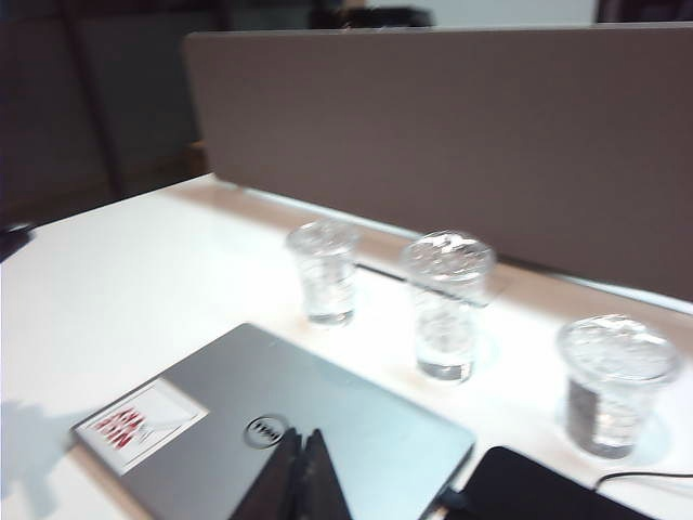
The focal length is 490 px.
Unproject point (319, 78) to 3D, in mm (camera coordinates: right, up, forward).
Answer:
(-56, 309, 848)

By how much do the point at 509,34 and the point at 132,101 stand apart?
264.1 cm

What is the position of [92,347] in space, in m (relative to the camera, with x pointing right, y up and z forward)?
(-0.335, -0.114, 0.637)

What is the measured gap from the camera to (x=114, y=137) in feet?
8.95

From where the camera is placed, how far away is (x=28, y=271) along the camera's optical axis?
0.84 meters

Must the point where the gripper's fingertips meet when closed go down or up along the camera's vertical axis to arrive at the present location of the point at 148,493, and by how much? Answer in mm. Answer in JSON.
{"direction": "down", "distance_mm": 158}

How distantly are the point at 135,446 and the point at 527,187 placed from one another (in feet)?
1.88

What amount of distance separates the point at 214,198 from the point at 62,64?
1.91 meters

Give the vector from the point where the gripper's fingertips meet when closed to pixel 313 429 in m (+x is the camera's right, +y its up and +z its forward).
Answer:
(-0.028, -0.123, 0.367)

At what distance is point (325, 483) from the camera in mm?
82

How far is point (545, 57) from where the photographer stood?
23.84 inches

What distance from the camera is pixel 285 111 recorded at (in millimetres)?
938

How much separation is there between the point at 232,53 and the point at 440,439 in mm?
824

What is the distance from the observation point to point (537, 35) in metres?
0.60

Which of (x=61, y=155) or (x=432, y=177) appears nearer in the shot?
(x=432, y=177)

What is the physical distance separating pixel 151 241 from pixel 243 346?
44.9cm

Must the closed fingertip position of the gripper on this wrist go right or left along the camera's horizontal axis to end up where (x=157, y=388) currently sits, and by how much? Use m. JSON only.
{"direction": "left", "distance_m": 0.199}

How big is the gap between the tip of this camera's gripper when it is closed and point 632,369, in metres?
0.39

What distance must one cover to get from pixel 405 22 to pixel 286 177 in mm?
657

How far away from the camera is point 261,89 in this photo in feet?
3.13

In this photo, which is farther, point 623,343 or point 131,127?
point 131,127

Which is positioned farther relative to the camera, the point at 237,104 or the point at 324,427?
the point at 237,104

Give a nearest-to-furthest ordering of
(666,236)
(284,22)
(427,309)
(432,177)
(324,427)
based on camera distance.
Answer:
1. (324,427)
2. (427,309)
3. (666,236)
4. (432,177)
5. (284,22)

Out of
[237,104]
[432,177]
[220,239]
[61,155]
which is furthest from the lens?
[61,155]

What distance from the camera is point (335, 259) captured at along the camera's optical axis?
0.59 m

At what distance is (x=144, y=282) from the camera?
2.595 feet

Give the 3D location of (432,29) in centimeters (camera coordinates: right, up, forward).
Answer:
(11.1, 31.8, 68.8)
